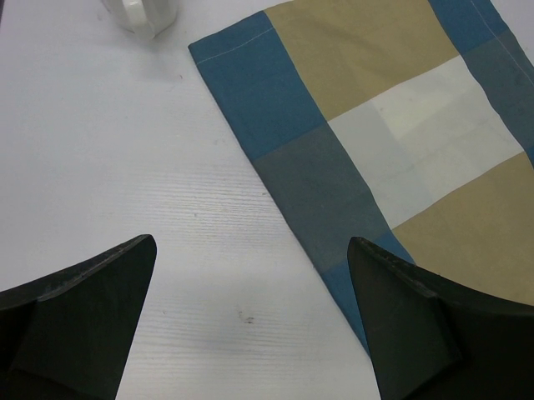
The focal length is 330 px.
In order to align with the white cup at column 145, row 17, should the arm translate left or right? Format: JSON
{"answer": "left"}

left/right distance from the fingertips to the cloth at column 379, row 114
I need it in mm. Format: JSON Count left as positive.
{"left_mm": -132}

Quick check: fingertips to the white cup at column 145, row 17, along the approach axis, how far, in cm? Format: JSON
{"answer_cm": 26.5}

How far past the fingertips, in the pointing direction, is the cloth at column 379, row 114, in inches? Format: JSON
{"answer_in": 8.9}

